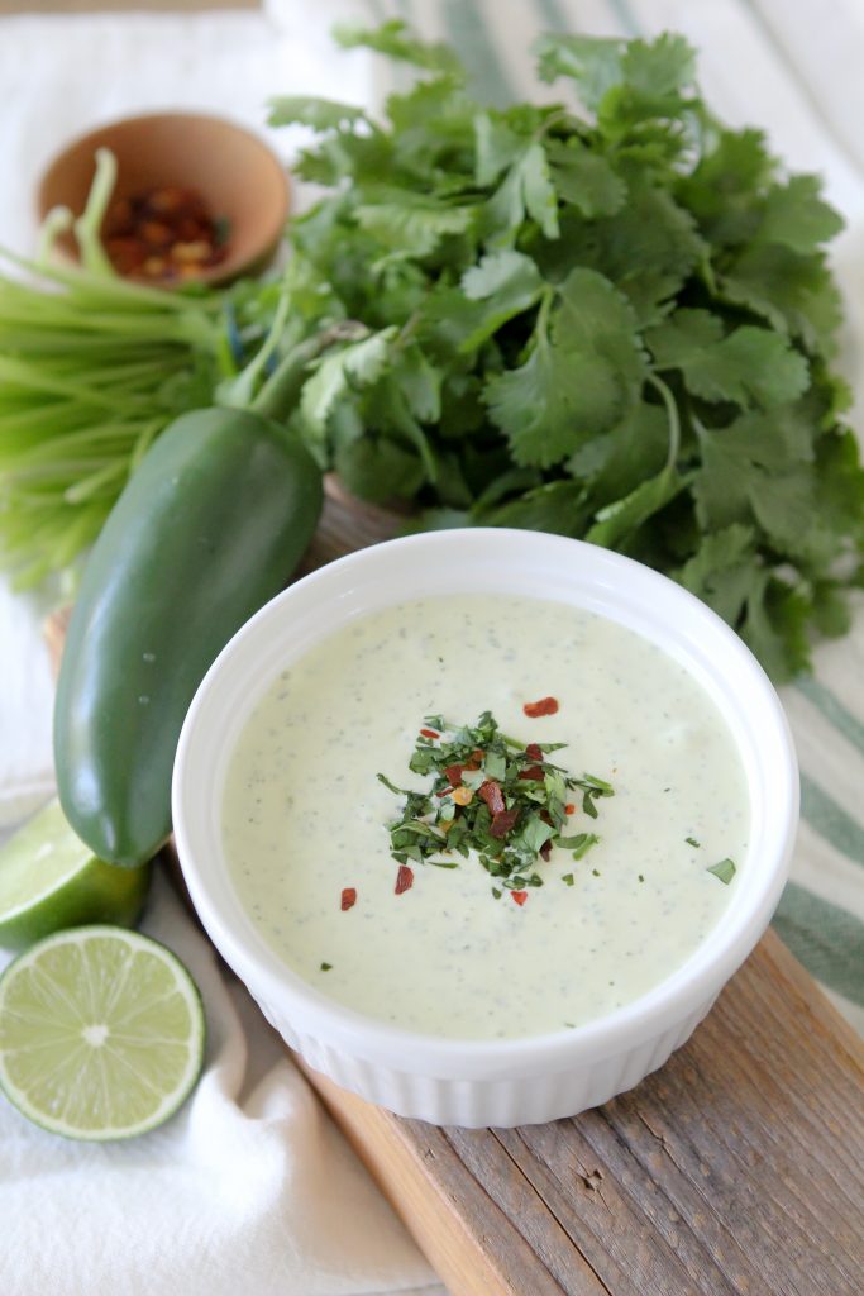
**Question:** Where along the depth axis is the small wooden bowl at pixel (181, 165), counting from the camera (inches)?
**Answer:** 25.6 inches

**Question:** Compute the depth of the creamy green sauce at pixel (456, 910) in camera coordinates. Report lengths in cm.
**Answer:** 38.6 centimeters

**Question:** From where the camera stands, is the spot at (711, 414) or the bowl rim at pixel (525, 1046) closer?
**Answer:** the bowl rim at pixel (525, 1046)

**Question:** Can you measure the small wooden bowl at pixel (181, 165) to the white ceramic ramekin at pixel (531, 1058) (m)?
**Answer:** 0.369 meters

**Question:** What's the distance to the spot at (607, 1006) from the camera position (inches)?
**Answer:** 14.8 inches

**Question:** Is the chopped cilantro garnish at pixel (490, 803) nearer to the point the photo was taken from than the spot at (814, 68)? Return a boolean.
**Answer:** true

